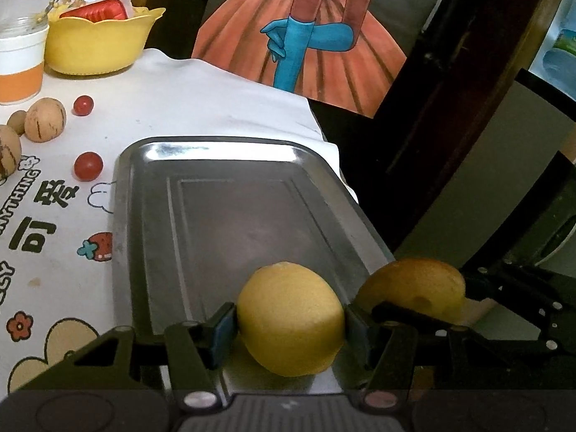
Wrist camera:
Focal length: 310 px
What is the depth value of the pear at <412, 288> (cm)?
approx. 17 centimetres
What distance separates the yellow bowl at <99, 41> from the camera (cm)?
approx. 28 centimetres
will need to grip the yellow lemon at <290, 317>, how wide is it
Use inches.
approx. 2 inches
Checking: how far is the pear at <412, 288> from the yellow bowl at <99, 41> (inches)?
approx. 17 inches
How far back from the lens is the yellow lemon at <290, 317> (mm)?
approx. 135 millimetres
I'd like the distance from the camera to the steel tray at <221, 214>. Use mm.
approx. 236 millimetres
